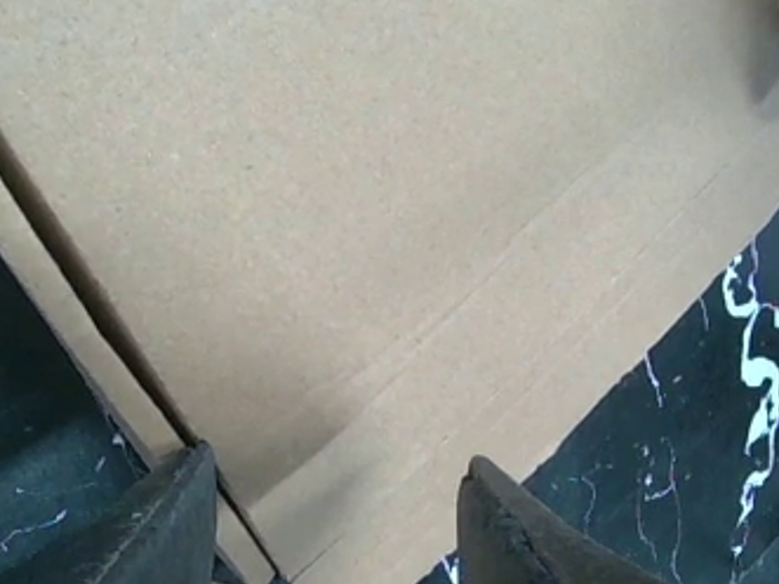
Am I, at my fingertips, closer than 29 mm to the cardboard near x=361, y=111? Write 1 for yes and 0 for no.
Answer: 0
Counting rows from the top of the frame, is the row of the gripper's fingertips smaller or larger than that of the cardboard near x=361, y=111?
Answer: larger
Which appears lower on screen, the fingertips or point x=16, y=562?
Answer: point x=16, y=562
